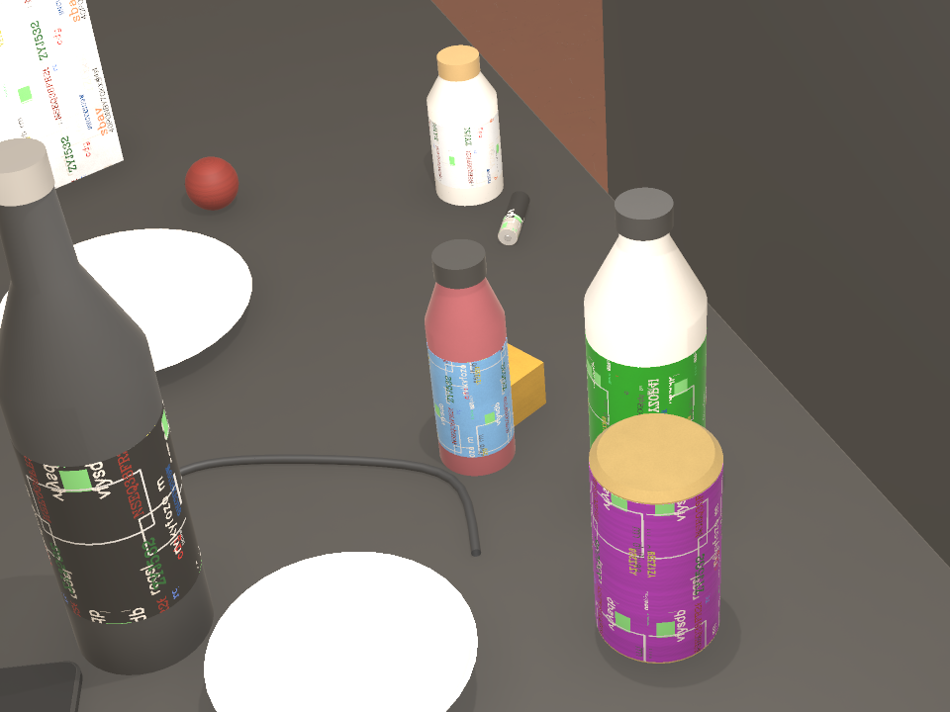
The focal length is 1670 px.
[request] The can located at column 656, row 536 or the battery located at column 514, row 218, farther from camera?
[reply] It's the battery.
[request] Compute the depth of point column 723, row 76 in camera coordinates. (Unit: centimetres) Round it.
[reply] I'd estimate 162 centimetres.
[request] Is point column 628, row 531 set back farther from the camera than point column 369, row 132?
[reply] no
